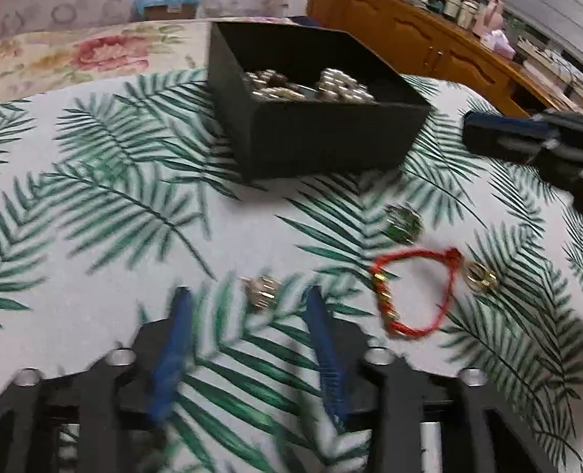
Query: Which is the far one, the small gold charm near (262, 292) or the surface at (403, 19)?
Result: surface at (403, 19)
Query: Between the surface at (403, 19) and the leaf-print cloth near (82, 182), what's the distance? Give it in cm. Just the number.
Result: 172.5
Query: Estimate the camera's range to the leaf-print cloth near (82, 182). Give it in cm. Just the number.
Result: 16.2
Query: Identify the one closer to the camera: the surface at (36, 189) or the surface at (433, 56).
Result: surface at (36, 189)
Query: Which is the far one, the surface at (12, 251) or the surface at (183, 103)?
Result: surface at (183, 103)
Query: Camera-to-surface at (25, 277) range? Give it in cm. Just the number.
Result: 12.0
